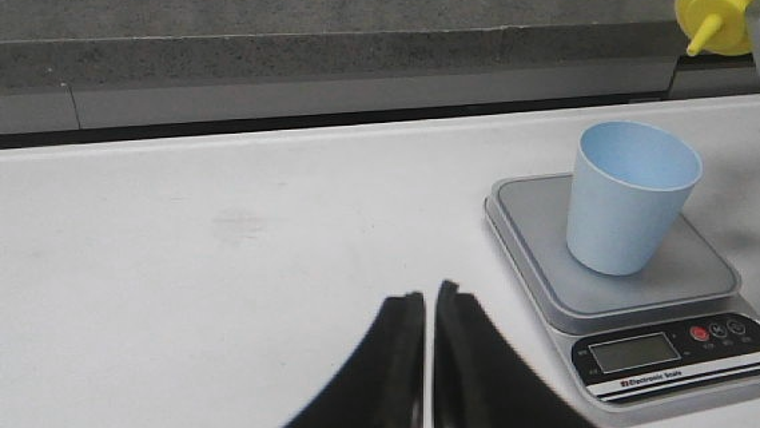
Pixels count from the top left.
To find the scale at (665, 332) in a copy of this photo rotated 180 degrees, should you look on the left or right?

left

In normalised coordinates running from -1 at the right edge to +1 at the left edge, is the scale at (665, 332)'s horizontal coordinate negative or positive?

negative

